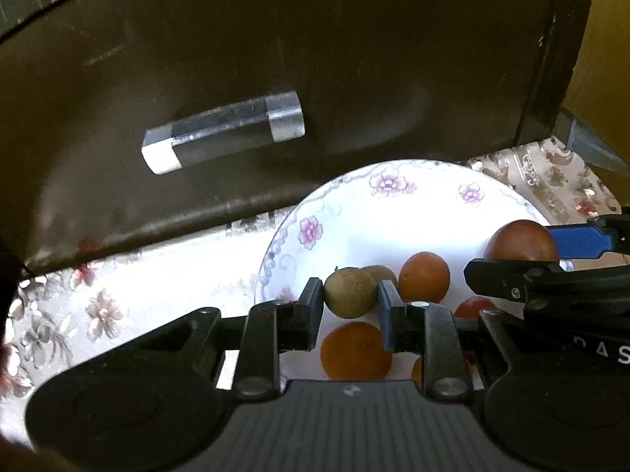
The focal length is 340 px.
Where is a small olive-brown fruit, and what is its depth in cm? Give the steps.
Pixel: (349, 293)
Endpoints: (350, 267), (350, 319)
Span in pixels = 319 - 267 = 52 px
Actual span ≈ 2.4 cm
Distance from the camera = focal length · actual span / span in pixels = 340 · 2.4 / 52 = 15.7 cm
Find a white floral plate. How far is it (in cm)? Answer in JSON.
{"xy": [385, 211], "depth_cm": 22.4}
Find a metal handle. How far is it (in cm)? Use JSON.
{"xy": [223, 131], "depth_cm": 16.0}
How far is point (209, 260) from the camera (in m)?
0.213
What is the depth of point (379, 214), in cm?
22.4
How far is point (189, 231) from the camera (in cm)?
22.4
